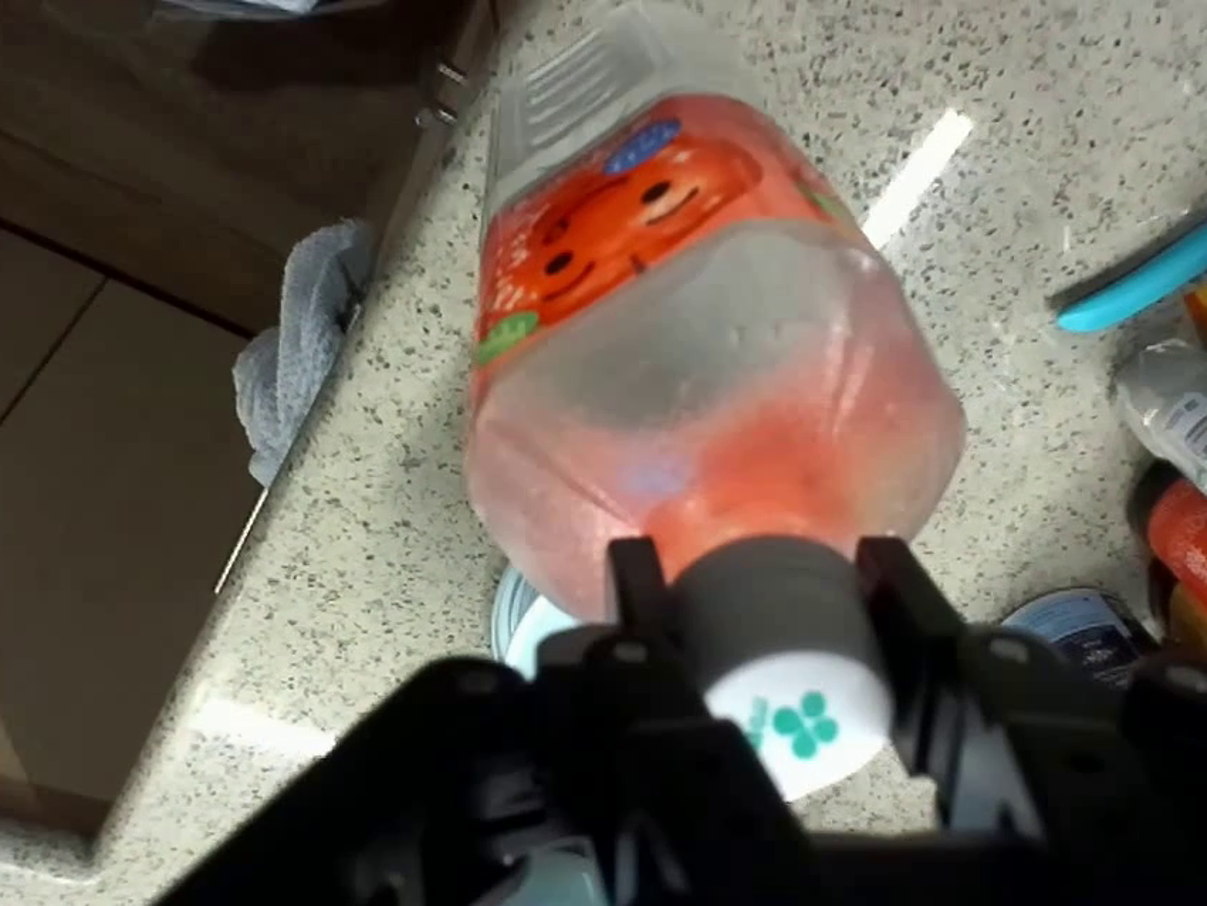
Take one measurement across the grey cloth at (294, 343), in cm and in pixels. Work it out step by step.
Real size ≈ 13.8 cm
Endpoints: (247, 437), (356, 222)
Size in the image = sqrt((356 - 247)^2 + (437 - 222)^2) = 241 px
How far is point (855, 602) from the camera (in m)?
0.153
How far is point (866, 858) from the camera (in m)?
0.094
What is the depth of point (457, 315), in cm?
43.5
